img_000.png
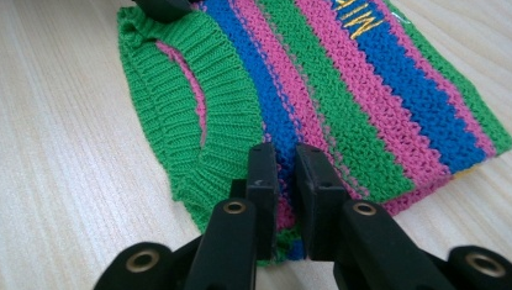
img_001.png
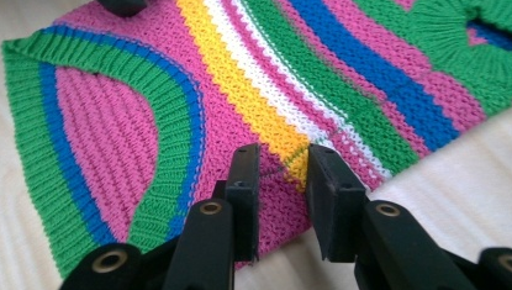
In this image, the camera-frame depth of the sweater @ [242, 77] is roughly 12.4 centimeters.
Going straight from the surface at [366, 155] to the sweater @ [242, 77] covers 6.4 centimeters.
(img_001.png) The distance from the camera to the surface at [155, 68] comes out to 13.3 centimeters.
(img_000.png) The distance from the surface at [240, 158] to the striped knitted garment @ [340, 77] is 4.7 centimeters.
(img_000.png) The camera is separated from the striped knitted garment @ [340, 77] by 9.9 centimeters.
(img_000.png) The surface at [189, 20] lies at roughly 12.4 centimeters from the camera.
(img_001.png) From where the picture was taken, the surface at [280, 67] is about 12.3 centimeters away.
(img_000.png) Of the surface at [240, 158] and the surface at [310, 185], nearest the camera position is the surface at [310, 185].
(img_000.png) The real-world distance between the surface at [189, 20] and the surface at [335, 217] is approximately 10.7 centimeters.
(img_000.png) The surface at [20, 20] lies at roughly 15.3 centimeters from the camera.
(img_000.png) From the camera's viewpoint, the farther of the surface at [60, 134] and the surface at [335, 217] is the surface at [60, 134].
